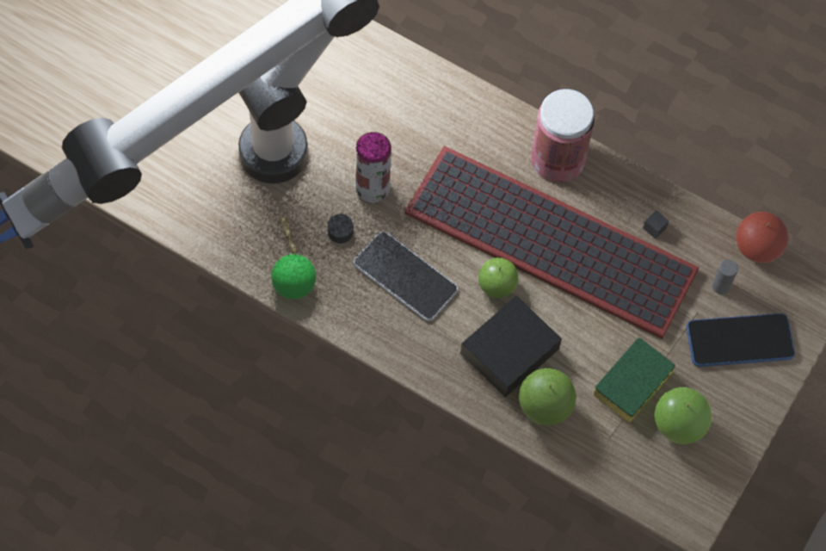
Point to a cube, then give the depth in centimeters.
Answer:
[656, 224], 276.9 centimeters

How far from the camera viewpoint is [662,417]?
102.41 inches

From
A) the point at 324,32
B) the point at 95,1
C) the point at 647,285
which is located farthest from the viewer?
the point at 95,1

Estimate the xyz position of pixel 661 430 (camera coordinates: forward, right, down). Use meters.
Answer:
(2.613, 0.354, 0.220)

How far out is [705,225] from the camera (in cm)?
280.0

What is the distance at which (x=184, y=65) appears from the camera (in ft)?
9.501

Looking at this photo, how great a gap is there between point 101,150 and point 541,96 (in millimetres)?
1643

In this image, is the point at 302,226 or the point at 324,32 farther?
the point at 302,226

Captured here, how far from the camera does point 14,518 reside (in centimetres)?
352.6

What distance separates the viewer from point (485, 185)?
2.798 m

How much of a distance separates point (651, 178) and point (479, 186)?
270 mm

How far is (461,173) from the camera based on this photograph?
110.47 inches

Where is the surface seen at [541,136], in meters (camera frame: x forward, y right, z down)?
(2.730, 0.192, -0.207)

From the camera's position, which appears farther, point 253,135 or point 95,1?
point 95,1

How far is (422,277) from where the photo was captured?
8.984 ft

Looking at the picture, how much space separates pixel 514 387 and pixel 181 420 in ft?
3.731

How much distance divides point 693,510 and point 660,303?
319 millimetres

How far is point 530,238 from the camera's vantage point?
2.762 metres
